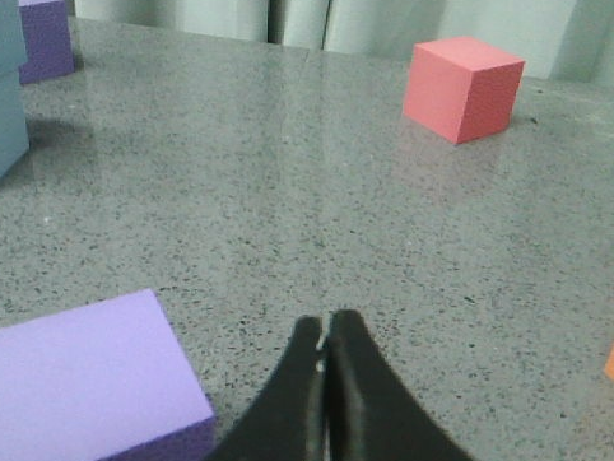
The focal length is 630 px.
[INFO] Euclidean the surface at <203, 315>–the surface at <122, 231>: 8.1 centimetres
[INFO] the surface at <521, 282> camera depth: 34.3 centimetres
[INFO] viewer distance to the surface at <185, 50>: 58.8 centimetres
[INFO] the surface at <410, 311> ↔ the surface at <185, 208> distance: 14.6 centimetres
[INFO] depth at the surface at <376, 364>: 9.4 centimetres
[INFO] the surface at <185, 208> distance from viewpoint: 37.2 centimetres
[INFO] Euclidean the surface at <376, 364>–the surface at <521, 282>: 27.1 centimetres
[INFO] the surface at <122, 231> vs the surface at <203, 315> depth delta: 4.9 centimetres
